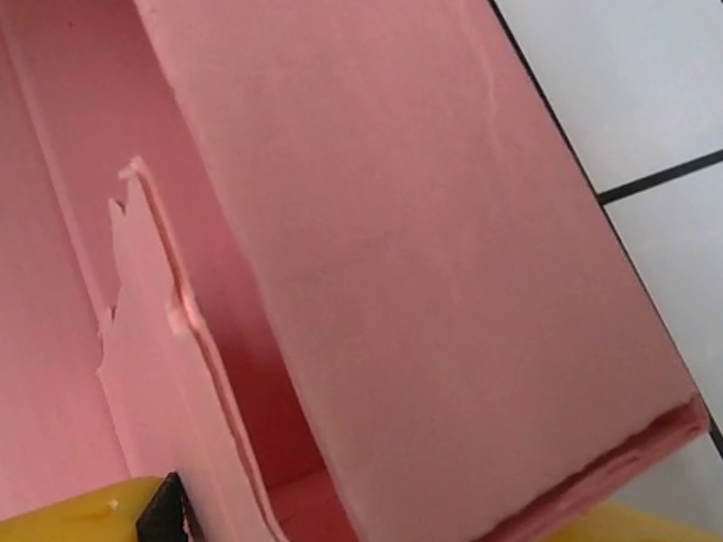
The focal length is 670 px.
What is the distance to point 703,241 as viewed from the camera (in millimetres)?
214

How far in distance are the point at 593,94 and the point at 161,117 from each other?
0.14 meters

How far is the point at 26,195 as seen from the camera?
0.483ft

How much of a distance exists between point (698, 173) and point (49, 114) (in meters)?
0.20

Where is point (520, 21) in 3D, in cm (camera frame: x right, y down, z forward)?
(5.1, -8.0, 21.8)

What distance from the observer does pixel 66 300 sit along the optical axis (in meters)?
0.14

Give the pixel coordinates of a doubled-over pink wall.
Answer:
(395, 192)

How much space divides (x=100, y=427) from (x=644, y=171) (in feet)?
0.57

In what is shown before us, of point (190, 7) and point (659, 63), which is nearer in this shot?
point (190, 7)

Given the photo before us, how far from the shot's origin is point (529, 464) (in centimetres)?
6.0

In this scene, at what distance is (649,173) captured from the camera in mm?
215

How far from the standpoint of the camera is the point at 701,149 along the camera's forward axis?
22.7cm

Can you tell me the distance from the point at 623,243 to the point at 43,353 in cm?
16.1

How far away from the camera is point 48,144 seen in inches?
5.96

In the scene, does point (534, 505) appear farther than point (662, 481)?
No

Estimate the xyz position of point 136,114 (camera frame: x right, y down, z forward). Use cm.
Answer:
(-5.5, -3.8, 15.9)

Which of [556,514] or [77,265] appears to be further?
[77,265]

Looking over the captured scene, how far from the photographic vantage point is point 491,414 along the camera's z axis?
60mm
